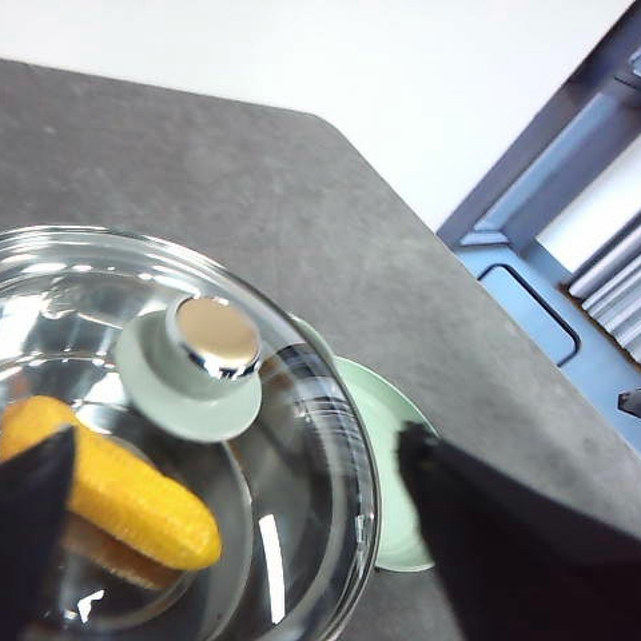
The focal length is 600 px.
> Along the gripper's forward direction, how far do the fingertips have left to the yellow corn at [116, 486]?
Still 13.6 centimeters.
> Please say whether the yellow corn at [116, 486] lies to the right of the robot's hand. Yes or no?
no
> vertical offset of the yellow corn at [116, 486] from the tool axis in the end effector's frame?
The gripper should go 10.9 centimeters down.
